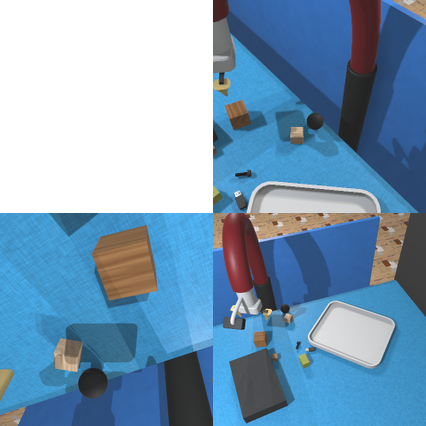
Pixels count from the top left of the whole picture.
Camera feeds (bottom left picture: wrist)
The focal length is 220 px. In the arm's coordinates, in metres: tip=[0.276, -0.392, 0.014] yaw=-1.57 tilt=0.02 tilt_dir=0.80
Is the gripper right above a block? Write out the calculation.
Block: at (126, 263)
Spot straight below the gripper: (127, 276)
Error right in the picture ≈ -0.001 m
Error up in the picture ≈ 0.012 m
Picture right, in the arm's axes = (cos(yaw), sin(yaw)) = (cos(-1.57), sin(-1.57)) = (0.001, -1.000)
Picture up, in the arm's axes = (-sin(yaw), cos(yaw)) = (1.000, 0.001)
Move = error right × picture right + error up × picture up = -0.001 × (0.001, -1.000) + 0.012 × (1.000, 0.001) = (0.012, 0.001) m
Goal = tip + move = (0.276, -0.392) + (0.012, 0.001) = (0.288, -0.391) m
Length of the move = √(0.012² + 0.001²) = 0.012 m
Lined up (within 0.02 m)? 0.012 < 0.02, so yes
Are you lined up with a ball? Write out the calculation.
Ball: at (92, 383)
Spot straight below the gripper: (127, 276)
Error right in the picture ≈ -0.049 m
Error up in the picture ≈ -0.168 m
Picture right, in the arm's axes = (cos(yaw), sin(yaw)) = (cos(-1.57), sin(-1.57)) = (0.001, -1.000)
Picture up, in the arm's axes = (-sin(yaw), cos(yaw)) = (1.000, 0.001)
Move = error right × picture right + error up × picture up = -0.049 × (0.001, -1.000) + (-0.168) × (1.000, 0.001) = (-0.168, 0.049) m
Goal = tip + move = (0.276, -0.392) + (-0.168, 0.049) = (0.108, -0.343) m
Length of the move = √((-0.168)² + 0.049²) = 0.175 m
Lined up (within 0.02 m)? 0.175 ≥ 0.02, so no
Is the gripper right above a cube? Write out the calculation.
Cube: at (68, 355)
Spot straight below the gripper: (127, 276)
Error right in the picture ≈ -0.077 m
Error up in the picture ≈ -0.120 m
Picture right, in the arm's axes = (cos(yaw), sin(yaw)) = (cos(-1.57), sin(-1.57)) = (0.001, -1.000)
Picture up, in the arm's axes = (-sin(yaw), cos(yaw)) = (1.000, 0.001)
Move = error right × picture right + error up × picture up = -0.077 × (0.001, -1.000) + (-0.120) × (1.000, 0.001) = (-0.120, 0.077) m
Goal = tip + move = (0.276, -0.392) + (-0.120, 0.077) = (0.156, -0.315) m
Length of the move = √((-0.120)² + 0.077²) = 0.143 m
Lined up (within 0.02 m)? 0.143 ≥ 0.02, so no
